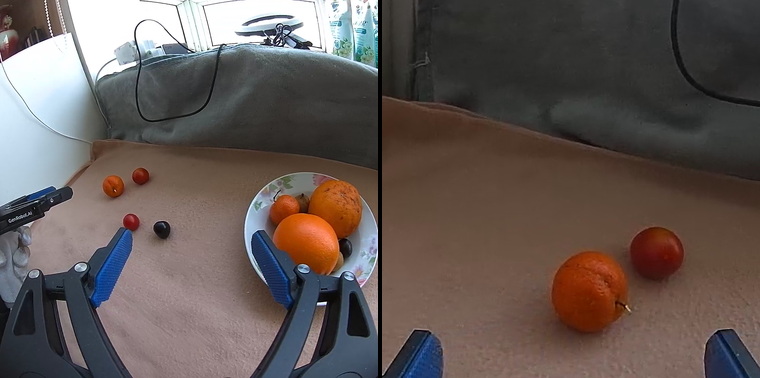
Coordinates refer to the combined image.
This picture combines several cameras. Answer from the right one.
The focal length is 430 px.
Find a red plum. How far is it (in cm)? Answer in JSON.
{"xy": [656, 253], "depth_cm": 24.3}
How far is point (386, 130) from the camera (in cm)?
28.0
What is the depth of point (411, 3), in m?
0.277
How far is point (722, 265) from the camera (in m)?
0.271
